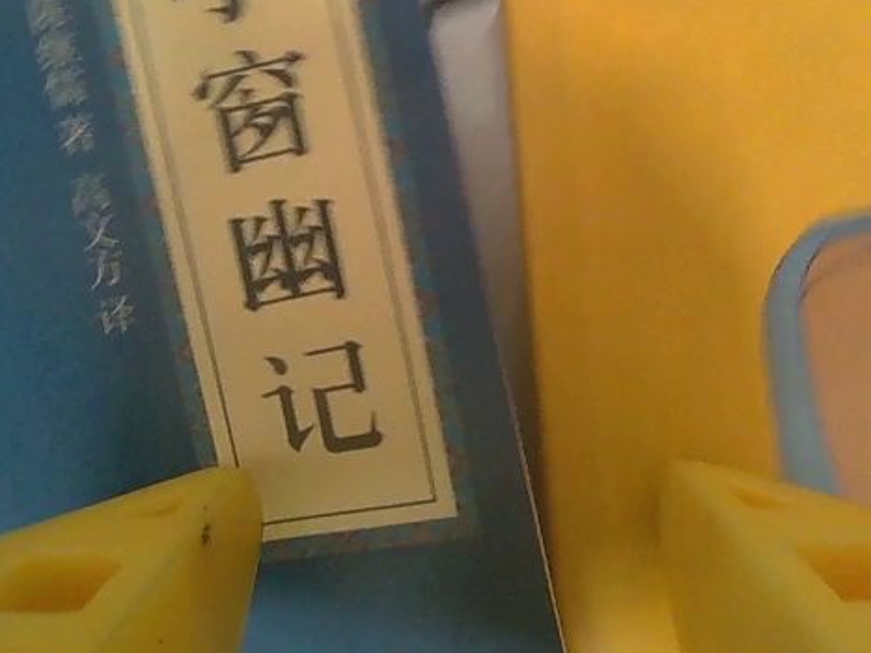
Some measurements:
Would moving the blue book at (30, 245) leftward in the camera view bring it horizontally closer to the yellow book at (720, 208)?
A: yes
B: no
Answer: B
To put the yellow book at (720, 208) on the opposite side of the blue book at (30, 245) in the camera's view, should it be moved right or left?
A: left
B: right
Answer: A
